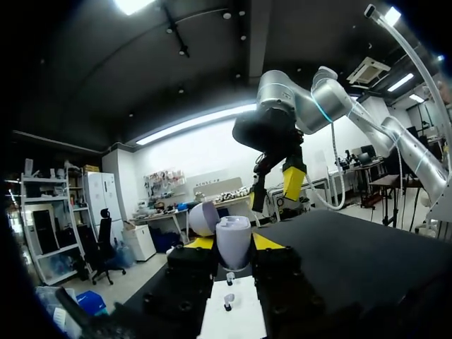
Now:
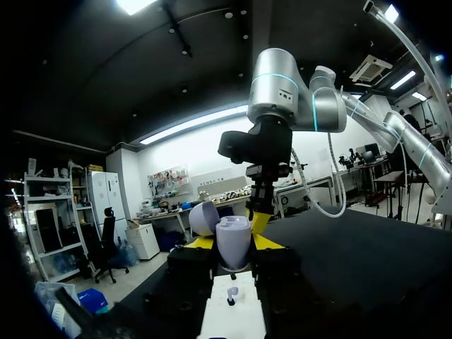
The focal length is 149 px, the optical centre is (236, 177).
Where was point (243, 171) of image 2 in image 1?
[239, 172]
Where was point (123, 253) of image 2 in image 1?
[119, 254]
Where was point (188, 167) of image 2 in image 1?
[184, 168]
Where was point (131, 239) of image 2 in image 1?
[127, 240]
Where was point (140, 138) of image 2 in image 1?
[136, 139]
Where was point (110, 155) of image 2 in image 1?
[106, 155]
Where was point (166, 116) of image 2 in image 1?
[162, 116]
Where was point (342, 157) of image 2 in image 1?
[338, 159]
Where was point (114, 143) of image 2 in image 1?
[110, 144]
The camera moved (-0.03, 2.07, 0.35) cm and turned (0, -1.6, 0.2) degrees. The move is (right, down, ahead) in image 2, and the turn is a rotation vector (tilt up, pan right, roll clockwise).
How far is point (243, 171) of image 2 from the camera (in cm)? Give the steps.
Match in image 1: (239, 172)
Lens distortion: small
With the camera's turn undone = (239, 172) rotated by (0, 1.6, -0.2) degrees = (243, 172)
Parallax in y = 172 − 171 = 1 px, too small to triangulate
Depth by eye ≈ 315.2 cm
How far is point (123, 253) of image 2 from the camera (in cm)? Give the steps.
Match in image 1: (119, 254)
Lens distortion: too large to triangulate
Depth by eye ≈ 173.5 cm
